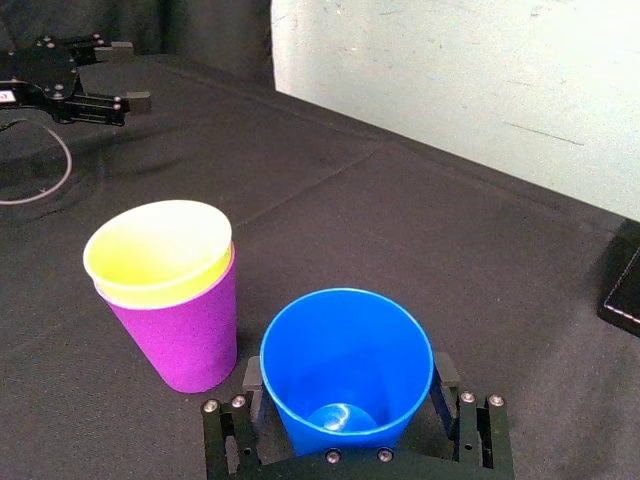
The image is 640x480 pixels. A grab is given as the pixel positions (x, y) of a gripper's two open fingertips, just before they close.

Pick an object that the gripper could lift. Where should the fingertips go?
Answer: [[81, 314], [255, 260]]

